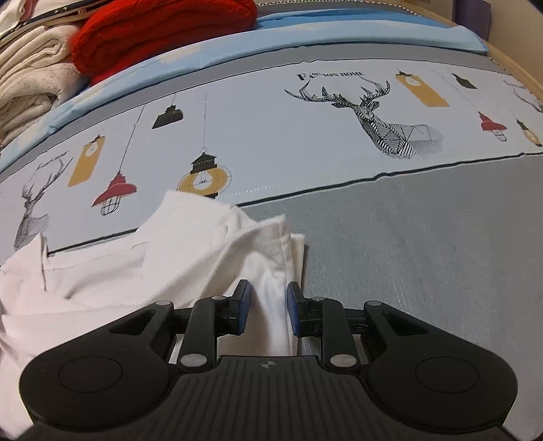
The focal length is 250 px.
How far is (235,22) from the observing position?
54.6 cm

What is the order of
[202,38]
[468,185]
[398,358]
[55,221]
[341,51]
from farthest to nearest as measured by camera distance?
[202,38] > [341,51] > [55,221] > [468,185] > [398,358]

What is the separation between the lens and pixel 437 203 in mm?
226

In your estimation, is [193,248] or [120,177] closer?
[193,248]

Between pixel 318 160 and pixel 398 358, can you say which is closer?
pixel 398 358

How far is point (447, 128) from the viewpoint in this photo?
287 mm

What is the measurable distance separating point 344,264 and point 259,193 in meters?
0.112

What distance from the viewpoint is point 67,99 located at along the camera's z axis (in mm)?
545

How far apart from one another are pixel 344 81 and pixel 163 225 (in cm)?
36.3

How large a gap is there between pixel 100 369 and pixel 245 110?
1.216 ft

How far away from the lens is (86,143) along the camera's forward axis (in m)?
0.394

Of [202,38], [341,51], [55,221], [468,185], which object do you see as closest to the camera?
[468,185]

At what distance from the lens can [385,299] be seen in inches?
7.36

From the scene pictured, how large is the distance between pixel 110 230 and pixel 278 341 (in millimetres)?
242

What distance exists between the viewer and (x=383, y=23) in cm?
49.9

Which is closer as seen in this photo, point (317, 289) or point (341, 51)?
point (317, 289)

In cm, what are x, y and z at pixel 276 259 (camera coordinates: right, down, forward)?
(0.5, 2.1, 16.2)

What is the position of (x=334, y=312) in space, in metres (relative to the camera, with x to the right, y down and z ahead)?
(0.024, 0.031, 0.087)

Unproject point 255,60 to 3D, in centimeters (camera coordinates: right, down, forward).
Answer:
(-2.8, -35.7, 45.9)

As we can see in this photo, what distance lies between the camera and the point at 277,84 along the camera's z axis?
0.385 m

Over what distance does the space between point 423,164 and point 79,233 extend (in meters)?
0.446

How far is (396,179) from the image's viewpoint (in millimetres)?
249

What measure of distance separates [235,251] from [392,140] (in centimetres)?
24.9
